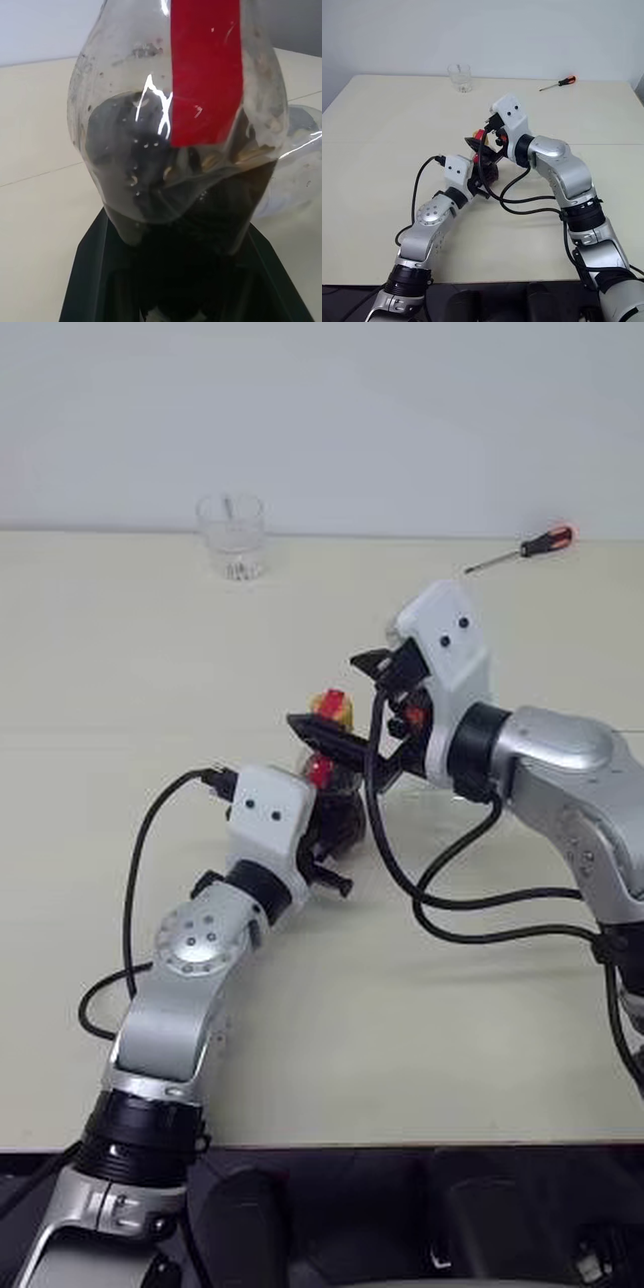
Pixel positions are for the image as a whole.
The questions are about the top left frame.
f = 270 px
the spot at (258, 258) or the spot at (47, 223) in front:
spot at (258, 258)
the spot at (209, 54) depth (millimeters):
71
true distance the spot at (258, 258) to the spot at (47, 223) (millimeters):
144
